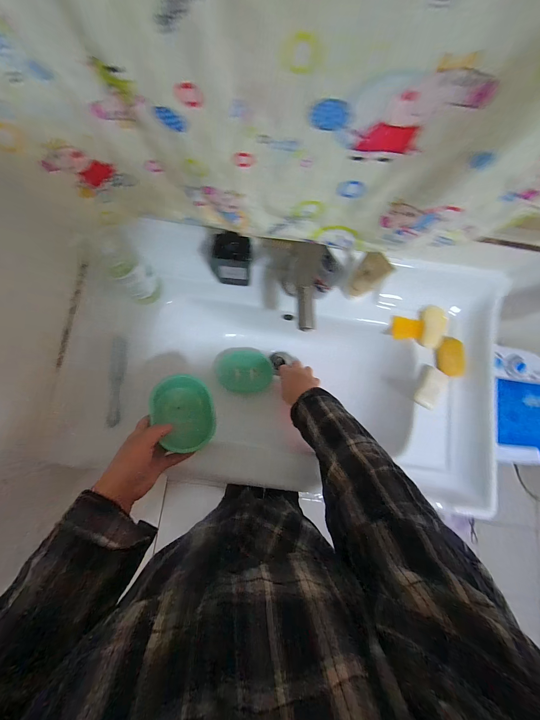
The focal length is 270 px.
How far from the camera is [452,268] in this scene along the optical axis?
0.604m

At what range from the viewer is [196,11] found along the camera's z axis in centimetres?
12.6

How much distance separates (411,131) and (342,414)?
34.6 centimetres

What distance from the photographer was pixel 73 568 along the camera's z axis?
0.282 metres

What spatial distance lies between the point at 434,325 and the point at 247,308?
0.413 m

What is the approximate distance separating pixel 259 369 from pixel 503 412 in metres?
0.982

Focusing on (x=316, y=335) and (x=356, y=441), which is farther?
(x=316, y=335)

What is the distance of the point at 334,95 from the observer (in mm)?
153

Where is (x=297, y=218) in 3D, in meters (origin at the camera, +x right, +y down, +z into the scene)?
(0.026, -0.138, 0.257)

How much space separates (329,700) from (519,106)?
0.355 meters

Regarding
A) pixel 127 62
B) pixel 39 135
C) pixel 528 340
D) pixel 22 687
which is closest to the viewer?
pixel 127 62

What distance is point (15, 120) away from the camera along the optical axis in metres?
0.189

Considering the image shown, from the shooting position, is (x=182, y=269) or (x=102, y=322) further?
(x=182, y=269)

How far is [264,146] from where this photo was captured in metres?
0.186

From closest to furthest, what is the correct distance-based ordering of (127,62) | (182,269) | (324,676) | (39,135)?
(127,62)
(324,676)
(39,135)
(182,269)

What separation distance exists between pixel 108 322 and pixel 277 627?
1.650ft

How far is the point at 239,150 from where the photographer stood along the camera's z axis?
19.0cm

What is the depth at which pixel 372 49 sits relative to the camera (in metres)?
0.133

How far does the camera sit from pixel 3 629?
0.246 meters

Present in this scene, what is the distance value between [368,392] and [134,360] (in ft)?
1.673

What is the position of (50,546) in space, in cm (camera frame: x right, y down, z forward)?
(-24.1, 20.5, 29.2)

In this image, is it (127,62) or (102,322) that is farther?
(102,322)

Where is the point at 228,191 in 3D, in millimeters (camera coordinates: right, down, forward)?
(-35, -144, 226)
